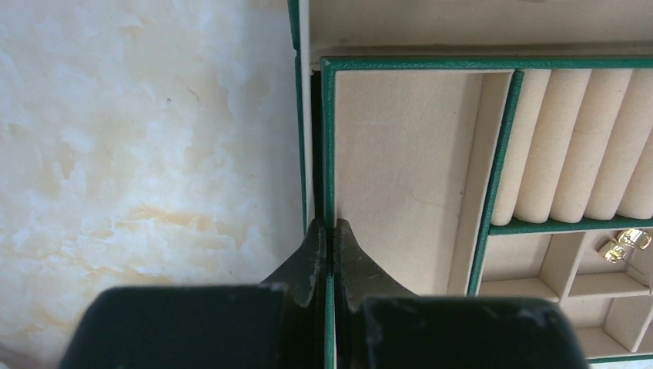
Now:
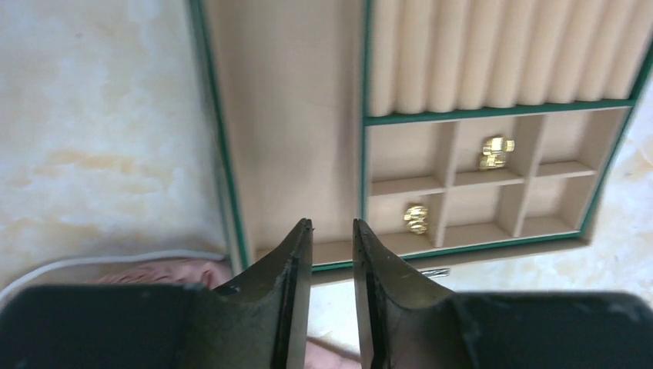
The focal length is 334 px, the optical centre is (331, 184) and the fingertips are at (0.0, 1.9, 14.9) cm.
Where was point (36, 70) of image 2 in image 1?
[126, 131]
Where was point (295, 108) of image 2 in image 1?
[401, 203]
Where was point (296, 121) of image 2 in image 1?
[401, 216]
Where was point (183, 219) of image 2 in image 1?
[253, 275]
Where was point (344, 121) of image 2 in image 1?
[455, 222]
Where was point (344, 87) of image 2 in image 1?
[459, 184]
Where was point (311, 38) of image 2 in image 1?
[430, 136]
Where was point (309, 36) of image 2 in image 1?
[428, 135]
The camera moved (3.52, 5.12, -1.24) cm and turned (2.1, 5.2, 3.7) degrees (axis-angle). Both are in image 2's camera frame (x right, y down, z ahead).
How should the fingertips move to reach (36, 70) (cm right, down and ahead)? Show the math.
Same point in image 1: (126, 131)
Lens distortion: small
Without the rotation = (126, 131) rotated by (-2.1, -5.2, -3.7) degrees = (80, 156)
Shift in y = 156 - 70 = 86 px
Pixels from centre = 156 - 184 = -28 px
Depth = (focal length * move down - pixels from centre * move ahead) / shift = (334 * 5.12 - (-28) * (-1.24)) / 86 = (1710.08 - 34.72) / 86 = 1675.36 / 86 = 19.5 cm
Right of the camera ~ -17.5 cm
Down from the camera ~ -6.8 cm
From the fingertips = (right, down, depth) - fingertips = (-17.5, -6.8, 19.5) - (0.0, 1.9, 14.9) = (-17.5, -8.7, 4.6) cm
Would closing now pinch that exact spot? no
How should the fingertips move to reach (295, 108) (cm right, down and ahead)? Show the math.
Same point in image 1: (401, 203)
Lens distortion: small
Without the rotation = (401, 203) rotated by (-2.1, -5.2, -3.7) degrees = (371, 211)
Shift in y = 211 - 108 = 103 px
Pixels from centre = 211 - 184 = 27 px
Depth = (focal length * move down - pixels from centre * move ahead) / shift = (334 * 5.12 - 27 * (-1.24)) / 103 = (1710.08 - (-33.48)) / 103 = 1743.56 / 103 = 16.9 cm
Right of the camera = (x - centre x) * depth / focal length = (295 - 331) * 16.9 / 334 = -1.8 cm
Down from the camera = (y - centre y) * depth / focal length = (108 - 184) * 16.9 / 334 = -3.8 cm
From the fingertips = (right, down, depth) - fingertips = (-1.8, -3.8, 16.9) - (0.0, 1.9, 14.9) = (-1.8, -5.7, 2.0) cm
Would closing now pinch that exact spot? no
